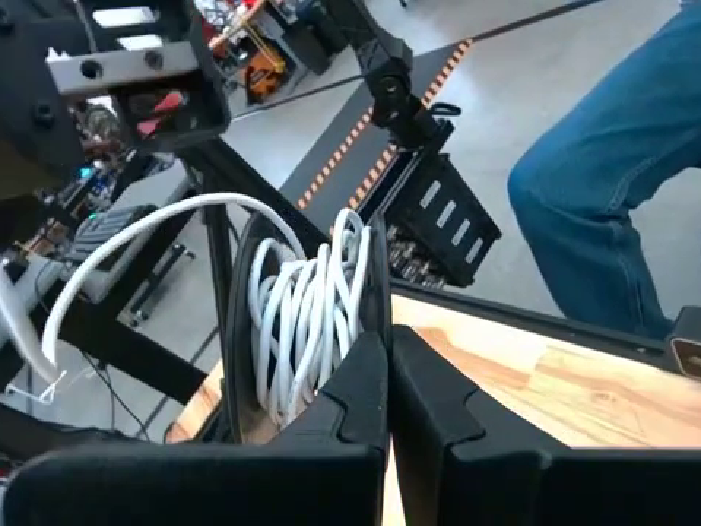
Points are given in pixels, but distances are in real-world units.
**What's the length of the vector from the spot at pixel (x=27, y=307) to the spot at pixel (x=697, y=250)?**
1.42 meters

**Work out how far the spot at pixel (x=323, y=148) is from the spot at pixel (x=348, y=65).**
1.15 meters

**Estimate depth: the spot at pixel (x=348, y=65).**
3.87 meters

**Let me know whether the spot at pixel (x=697, y=250) is farther from the camera than 0.6 meters.**
yes

**Work out whether the spot at pixel (x=323, y=148) or the spot at pixel (x=357, y=257) is the more distant one.**
the spot at pixel (x=323, y=148)

**How far does the spot at pixel (x=27, y=307) lie from the point of view of this shot?**
0.79 meters

